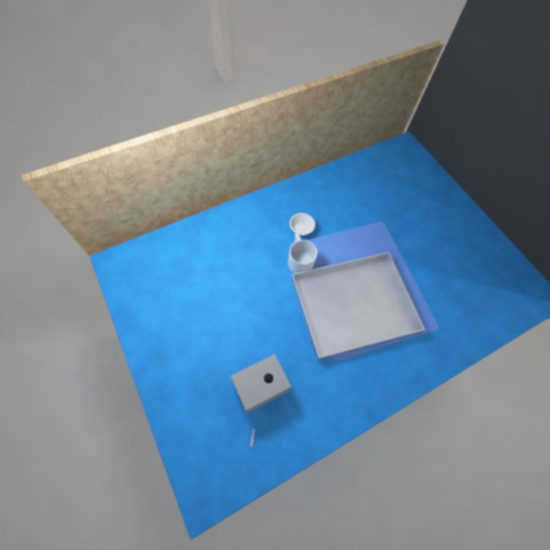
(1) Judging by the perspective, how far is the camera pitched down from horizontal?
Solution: Approximately 64°
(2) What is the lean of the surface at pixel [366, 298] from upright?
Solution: Approximately 90°
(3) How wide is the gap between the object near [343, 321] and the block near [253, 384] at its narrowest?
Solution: Approximately 0.100 m
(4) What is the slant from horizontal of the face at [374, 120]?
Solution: Approximately 90°
